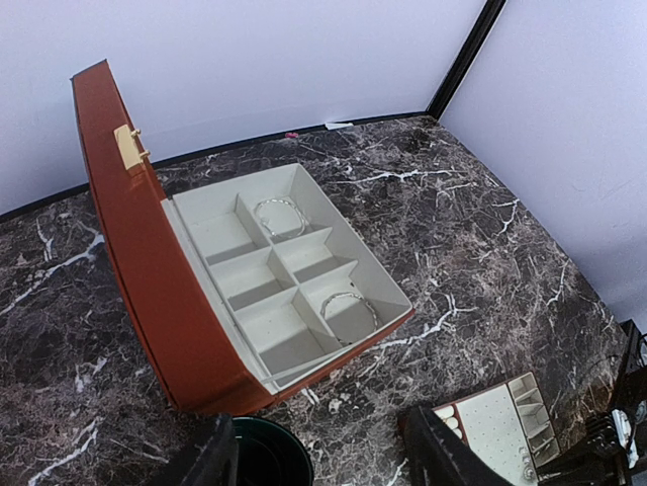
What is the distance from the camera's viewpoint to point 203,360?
0.347 feet

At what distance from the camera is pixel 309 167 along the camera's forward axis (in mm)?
524

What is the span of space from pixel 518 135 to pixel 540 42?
0.230 meters

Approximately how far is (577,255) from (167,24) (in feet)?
2.941

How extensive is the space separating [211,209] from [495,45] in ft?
2.410

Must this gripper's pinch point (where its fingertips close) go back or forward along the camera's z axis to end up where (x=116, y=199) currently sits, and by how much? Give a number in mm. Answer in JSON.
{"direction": "forward", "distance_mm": 41}

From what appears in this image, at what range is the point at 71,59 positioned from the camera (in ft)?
0.897

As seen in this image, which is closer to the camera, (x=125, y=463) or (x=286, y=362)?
(x=125, y=463)

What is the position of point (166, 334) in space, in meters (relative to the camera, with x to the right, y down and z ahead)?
(-0.051, 0.031, 0.109)

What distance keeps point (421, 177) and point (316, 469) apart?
49.6 cm

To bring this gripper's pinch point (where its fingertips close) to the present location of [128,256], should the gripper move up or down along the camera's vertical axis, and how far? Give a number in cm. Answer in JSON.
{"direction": "up", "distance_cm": 4.9}

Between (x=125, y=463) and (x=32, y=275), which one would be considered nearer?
(x=125, y=463)

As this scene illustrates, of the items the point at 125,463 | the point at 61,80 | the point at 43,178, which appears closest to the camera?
the point at 125,463

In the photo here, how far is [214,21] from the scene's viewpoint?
1.153ft

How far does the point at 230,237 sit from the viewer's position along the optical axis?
39.7 centimetres

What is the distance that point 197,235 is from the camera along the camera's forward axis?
0.387 meters

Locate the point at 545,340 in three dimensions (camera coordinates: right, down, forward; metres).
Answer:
(0.362, 0.151, 0.449)

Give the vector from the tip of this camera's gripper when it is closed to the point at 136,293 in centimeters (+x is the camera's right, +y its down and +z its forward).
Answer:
(-6.7, -3.6, 2.2)

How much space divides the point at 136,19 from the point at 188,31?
6.9 centimetres

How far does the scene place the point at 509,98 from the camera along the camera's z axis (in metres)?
0.676

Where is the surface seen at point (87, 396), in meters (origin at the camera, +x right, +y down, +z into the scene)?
(-0.211, 0.140, 0.253)

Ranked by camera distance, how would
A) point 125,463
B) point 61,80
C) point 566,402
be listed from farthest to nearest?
point 566,402, point 61,80, point 125,463

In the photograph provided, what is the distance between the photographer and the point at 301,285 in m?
0.353

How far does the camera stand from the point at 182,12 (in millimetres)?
317

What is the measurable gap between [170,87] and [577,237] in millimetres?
850

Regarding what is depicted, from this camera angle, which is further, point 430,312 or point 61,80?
point 430,312

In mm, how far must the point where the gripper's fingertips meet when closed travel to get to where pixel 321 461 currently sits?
241
